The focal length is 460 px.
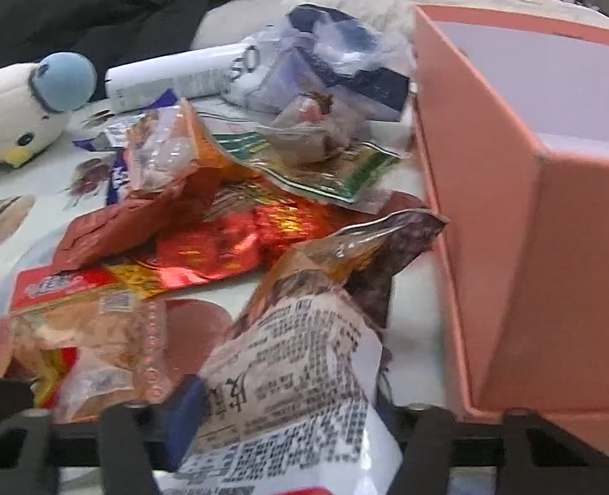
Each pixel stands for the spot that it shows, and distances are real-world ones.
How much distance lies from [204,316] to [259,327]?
0.102m

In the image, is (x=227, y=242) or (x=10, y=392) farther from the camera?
(x=227, y=242)

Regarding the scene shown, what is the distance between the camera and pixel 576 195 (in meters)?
0.086

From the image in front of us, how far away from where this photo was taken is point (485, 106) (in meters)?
0.128

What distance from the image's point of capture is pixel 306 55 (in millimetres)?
372

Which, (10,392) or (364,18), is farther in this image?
(364,18)

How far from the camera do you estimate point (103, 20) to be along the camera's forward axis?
1.881 ft

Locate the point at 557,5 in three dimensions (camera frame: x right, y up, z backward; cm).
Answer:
(59.6, 57.0, -83.5)

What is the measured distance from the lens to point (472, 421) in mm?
131

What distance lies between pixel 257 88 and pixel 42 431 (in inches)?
15.56

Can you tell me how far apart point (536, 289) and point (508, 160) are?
33 mm

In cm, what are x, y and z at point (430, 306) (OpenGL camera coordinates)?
(6.3, -2.9, -22.2)

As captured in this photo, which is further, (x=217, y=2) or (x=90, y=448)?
(x=217, y=2)

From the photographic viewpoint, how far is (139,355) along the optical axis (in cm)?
19.9

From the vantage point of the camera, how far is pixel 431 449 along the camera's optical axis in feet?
0.245

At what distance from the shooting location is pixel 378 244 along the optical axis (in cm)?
15.6

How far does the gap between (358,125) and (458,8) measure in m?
0.144

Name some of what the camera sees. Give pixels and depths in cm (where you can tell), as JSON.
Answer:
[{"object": "crumpled clear plastic bag", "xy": [329, 56]}, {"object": "open orange box", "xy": [606, 278], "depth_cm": 9.5}, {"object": "shrimp snack bag", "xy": [297, 364], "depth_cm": 11.2}]
